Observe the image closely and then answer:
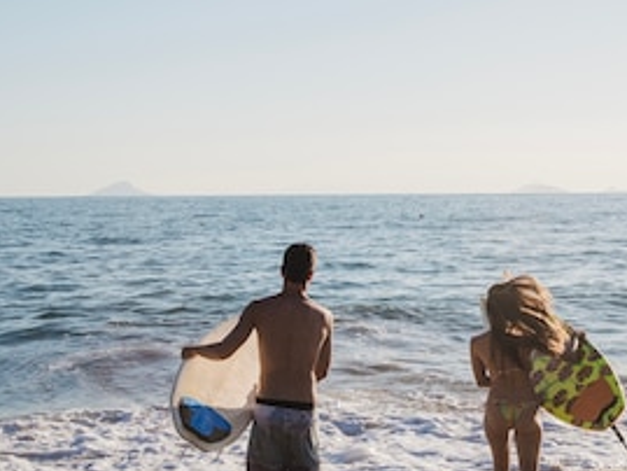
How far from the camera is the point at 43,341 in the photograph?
1742cm

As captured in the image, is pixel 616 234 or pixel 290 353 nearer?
pixel 290 353

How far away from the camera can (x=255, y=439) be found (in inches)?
222

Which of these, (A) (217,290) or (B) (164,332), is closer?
(B) (164,332)

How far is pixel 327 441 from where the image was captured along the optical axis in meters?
9.31

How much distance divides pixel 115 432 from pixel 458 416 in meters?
3.66

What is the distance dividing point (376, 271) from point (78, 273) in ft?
30.8

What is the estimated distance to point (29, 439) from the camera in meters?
9.93

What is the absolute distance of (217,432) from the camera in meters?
6.15

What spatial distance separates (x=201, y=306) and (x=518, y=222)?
55.8m

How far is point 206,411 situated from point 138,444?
3561 mm

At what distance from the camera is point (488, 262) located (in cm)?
3586

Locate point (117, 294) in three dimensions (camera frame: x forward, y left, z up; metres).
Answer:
(24.64, 4.88, -1.54)

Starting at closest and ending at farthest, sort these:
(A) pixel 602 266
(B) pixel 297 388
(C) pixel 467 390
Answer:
(B) pixel 297 388 < (C) pixel 467 390 < (A) pixel 602 266

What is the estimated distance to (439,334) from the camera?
56.9 ft

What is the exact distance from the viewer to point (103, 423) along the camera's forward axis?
1055 centimetres

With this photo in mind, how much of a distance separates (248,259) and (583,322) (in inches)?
836

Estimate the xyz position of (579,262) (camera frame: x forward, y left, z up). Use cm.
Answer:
(3406, -991, -100)

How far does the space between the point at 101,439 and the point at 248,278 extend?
65.6 feet

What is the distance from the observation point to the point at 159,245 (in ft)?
150

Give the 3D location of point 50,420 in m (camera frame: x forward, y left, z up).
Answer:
(10.79, 2.87, -2.06)

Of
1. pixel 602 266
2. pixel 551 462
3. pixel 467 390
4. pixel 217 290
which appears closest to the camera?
pixel 551 462

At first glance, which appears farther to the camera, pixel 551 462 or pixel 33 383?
pixel 33 383
